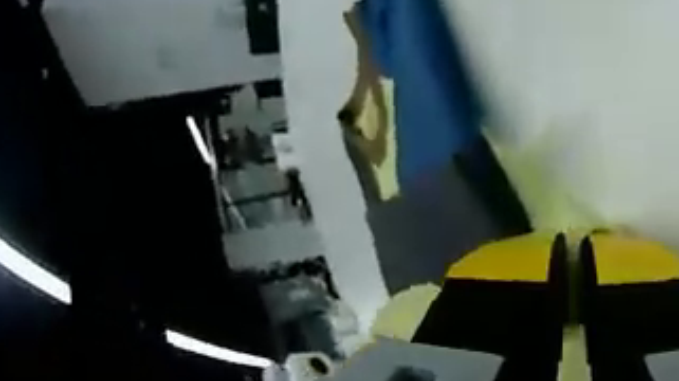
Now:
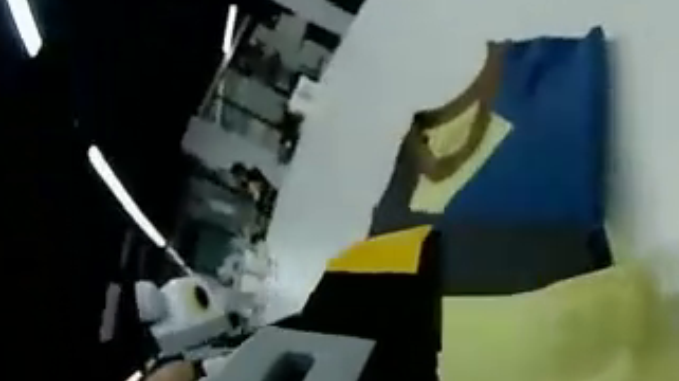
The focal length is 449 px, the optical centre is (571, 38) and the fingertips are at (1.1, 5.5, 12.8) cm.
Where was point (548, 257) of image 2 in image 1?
[468, 185]
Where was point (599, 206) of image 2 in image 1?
[476, 120]
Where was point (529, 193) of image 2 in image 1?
[431, 136]
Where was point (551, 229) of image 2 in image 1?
[458, 161]
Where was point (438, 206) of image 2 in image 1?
[394, 186]
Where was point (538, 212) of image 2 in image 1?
[438, 154]
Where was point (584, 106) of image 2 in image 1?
[427, 32]
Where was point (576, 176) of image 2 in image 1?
[450, 101]
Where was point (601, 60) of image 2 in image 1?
out of view
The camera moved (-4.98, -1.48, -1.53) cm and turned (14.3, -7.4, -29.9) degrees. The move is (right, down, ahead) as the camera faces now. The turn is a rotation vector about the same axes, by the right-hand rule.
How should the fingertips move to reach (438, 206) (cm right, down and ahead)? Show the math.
Match in image 1: (394, 186)
Lens distortion: too large to triangulate
Depth by eye ≈ 29.5 cm
Right of the camera ≈ -9.5 cm
Down from the camera ≈ 12.0 cm
From the fingertips = (right, down, depth) - fingertips = (-9.5, 12.0, 29.5) - (1.1, 5.5, 12.8) = (-10.6, 6.5, 16.7) cm
Would closing now pinch that exact spot? no
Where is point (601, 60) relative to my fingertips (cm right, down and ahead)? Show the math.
Match in image 1: out of view, so can't triangulate
Depth by eye ≈ 21.7 cm
Right of the camera = (x - centre x) * depth / focal length = (601 - 571) * 21.7 / 449 = 1.4 cm
Down from the camera = (y - centre y) * depth / focal length = (60 - 38) * 21.7 / 449 = 1.1 cm
From the fingertips = (right, down, depth) - fingertips = (1.4, 1.1, 21.7) - (1.1, 5.5, 12.8) = (0.3, -4.4, 8.9) cm
Would closing now pinch that exact spot? no
